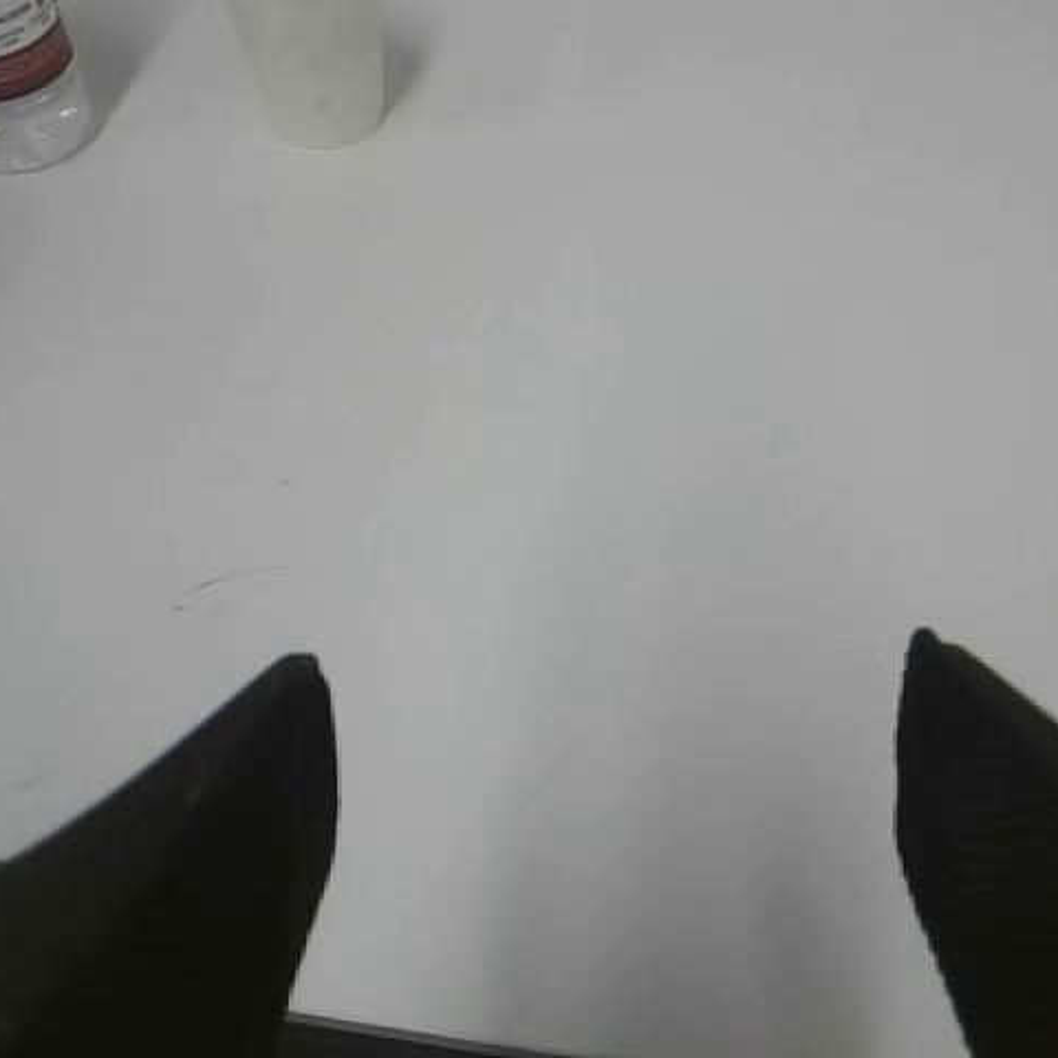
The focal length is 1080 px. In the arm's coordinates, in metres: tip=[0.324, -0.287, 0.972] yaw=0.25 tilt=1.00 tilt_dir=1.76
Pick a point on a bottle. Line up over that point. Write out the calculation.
Bottle: at (311, 49)
Going straight down, the gripper lands at: (544, 994)
Gap right in the picture ≈ -0.105 m
Gap up in the picture ≈ 0.358 m
Picture right, in the arm's axes = (cos(yaw), sin(yaw)) = (cos(0.25), sin(0.25)) = (0.969, 0.247)
Picture up, in the arm's axes = (-sin(yaw), cos(yaw)) = (-0.247, 0.969)
Move = gap right × picture right + gap up × picture up = -0.105 × (0.969, 0.247) + 0.358 × (-0.247, 0.969) = (-0.190, 0.321) m
New position = tip + move = (0.324, -0.287) + (-0.190, 0.321) = (0.134, 0.034) m
Distance to move = √((-0.190)² + 0.321²) = 0.373 m
Lined up already (within 0.02 m)? 0.373 ≥ 0.02, so no
